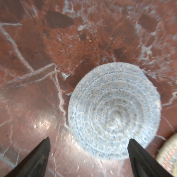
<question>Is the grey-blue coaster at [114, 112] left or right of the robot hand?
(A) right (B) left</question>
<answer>A</answer>
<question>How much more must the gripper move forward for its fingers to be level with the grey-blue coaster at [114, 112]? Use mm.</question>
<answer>26 millimeters</answer>
